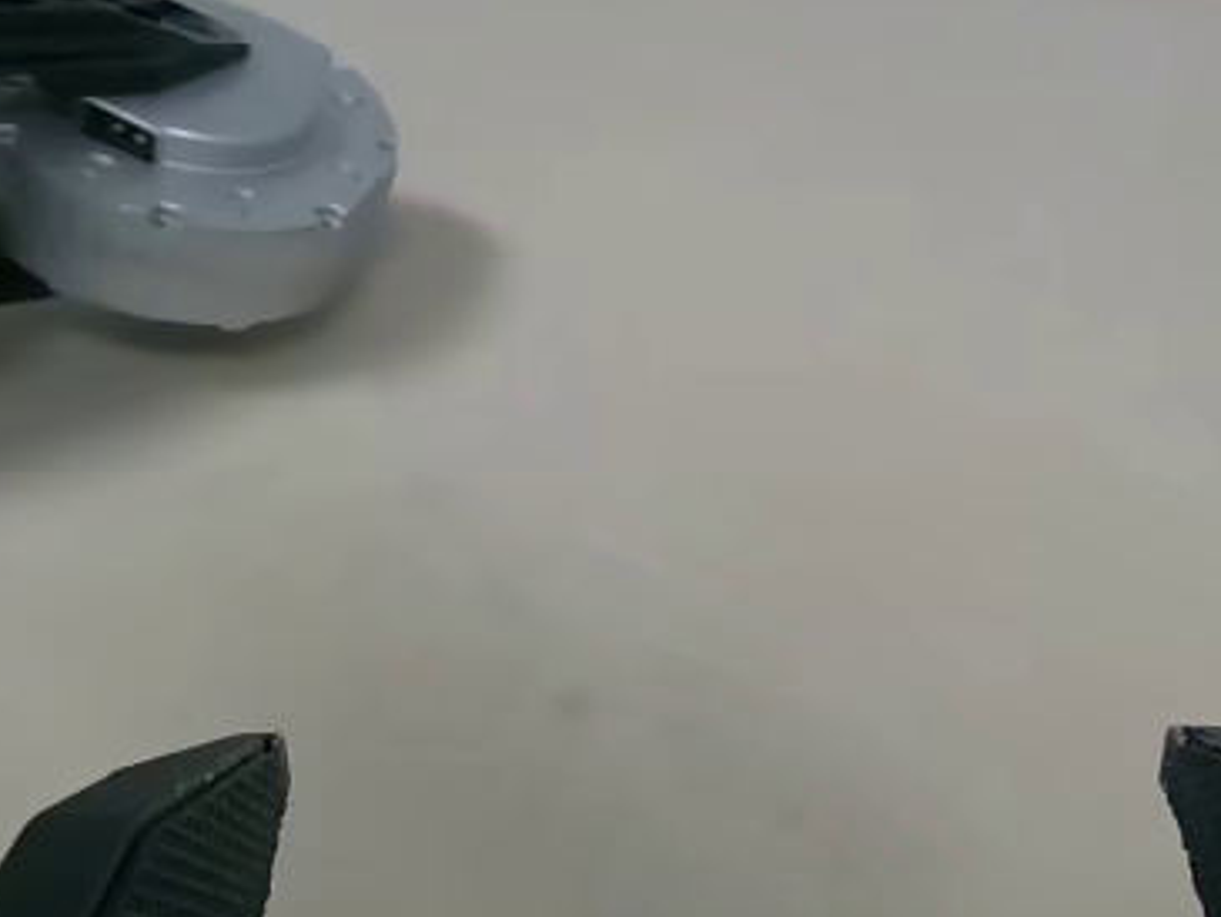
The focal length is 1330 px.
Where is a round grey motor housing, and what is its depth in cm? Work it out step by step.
Location: (222, 199)
Opposite edges: (5, 248), (375, 100)
Size in pixels = √((375 - 5)² + (248 - 100)²) = 399 px
Real size ≈ 8.3 cm
Depth = focal length · real size / size in pixels = 1330 · 8.3 / 399 = 27.7 cm
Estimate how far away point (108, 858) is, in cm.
7.3
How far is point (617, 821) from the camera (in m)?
0.198
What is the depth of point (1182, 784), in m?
0.100
